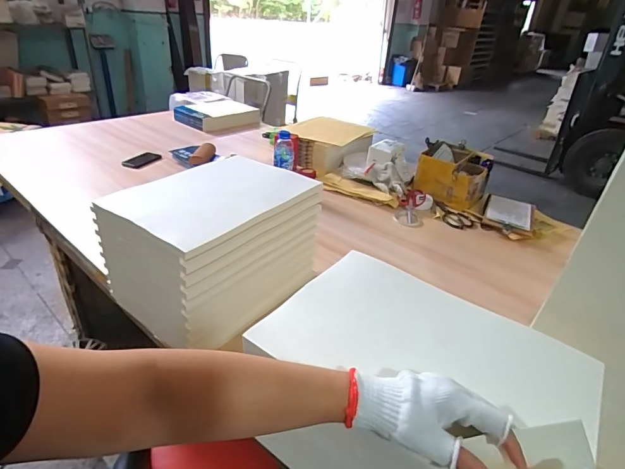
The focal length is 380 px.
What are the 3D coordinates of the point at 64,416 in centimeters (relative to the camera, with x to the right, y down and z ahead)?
(-17.8, 13.0, 27.5)

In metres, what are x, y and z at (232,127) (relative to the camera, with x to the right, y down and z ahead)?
(-0.400, -0.534, 1.908)

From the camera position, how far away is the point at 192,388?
33.7 cm

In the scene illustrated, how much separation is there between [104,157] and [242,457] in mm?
1204

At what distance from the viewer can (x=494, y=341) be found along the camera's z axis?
0.507 m

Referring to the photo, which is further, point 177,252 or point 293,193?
point 293,193

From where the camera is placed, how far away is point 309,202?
83.0cm

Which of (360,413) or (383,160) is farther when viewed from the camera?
(383,160)

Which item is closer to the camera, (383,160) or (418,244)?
(418,244)

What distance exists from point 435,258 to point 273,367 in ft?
2.600

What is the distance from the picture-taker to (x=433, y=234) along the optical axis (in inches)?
45.74

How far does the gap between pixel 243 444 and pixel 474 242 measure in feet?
2.688

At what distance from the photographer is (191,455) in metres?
0.802

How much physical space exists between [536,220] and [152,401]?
1.277 m

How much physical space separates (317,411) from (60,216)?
1.386 metres

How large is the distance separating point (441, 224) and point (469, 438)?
0.933 m

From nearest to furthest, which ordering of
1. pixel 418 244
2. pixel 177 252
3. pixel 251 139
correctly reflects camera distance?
pixel 177 252, pixel 418 244, pixel 251 139

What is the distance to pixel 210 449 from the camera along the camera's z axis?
814mm

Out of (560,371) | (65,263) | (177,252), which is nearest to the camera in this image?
(560,371)

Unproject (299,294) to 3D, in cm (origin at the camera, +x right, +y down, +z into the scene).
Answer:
(-1.8, 8.7, 55.3)

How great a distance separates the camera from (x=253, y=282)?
2.463 ft

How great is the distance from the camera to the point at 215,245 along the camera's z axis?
0.635 m

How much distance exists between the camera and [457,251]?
108.2 cm
